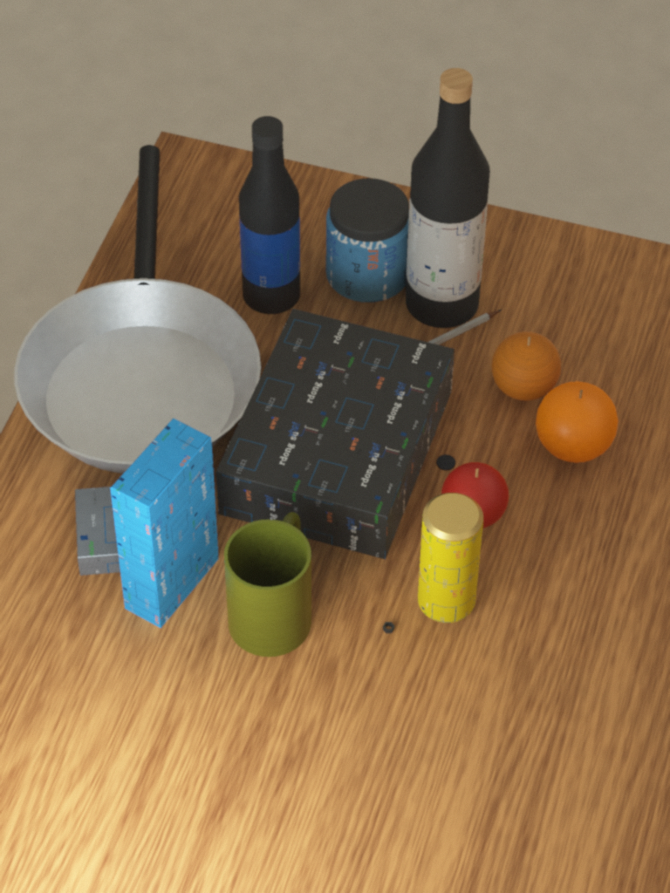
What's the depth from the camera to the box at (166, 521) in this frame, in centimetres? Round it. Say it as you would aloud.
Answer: One hundred ninety centimetres
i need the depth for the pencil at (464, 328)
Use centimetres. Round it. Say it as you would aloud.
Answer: Two hundred twenty-two centimetres
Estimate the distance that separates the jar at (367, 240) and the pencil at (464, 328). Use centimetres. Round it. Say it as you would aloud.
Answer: Fourteen centimetres
